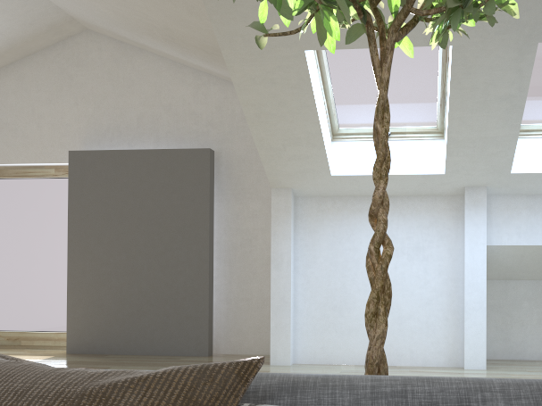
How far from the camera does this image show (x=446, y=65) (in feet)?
21.0

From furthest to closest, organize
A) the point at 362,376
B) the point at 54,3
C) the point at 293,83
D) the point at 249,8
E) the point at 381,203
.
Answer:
1. the point at 54,3
2. the point at 293,83
3. the point at 249,8
4. the point at 381,203
5. the point at 362,376

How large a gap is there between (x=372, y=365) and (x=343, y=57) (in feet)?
16.9

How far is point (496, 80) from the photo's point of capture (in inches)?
234

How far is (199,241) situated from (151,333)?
3.70ft

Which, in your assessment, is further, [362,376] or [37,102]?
[37,102]

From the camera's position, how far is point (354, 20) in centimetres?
192

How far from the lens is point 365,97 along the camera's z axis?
695cm

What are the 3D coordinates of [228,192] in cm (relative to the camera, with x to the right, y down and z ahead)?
(-47, -11, 889)

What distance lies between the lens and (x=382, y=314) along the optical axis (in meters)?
1.58

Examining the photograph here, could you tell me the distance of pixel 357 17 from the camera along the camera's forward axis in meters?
1.53

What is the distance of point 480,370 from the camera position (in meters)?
7.13

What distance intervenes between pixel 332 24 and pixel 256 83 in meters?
4.72

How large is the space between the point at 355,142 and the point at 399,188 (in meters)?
0.63

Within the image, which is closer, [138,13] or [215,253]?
[138,13]

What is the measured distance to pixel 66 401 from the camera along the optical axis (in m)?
1.03

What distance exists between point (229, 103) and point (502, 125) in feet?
11.4

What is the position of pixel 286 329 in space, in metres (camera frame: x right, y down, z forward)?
(0.15, 1.23, 7.60)

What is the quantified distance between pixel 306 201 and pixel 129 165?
216 cm

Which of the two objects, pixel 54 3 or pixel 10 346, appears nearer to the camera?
pixel 54 3

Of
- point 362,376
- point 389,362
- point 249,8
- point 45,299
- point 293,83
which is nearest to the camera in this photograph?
point 362,376

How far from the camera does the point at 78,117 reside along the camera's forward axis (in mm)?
9311

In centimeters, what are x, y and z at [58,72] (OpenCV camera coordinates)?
(-244, -149, 940)
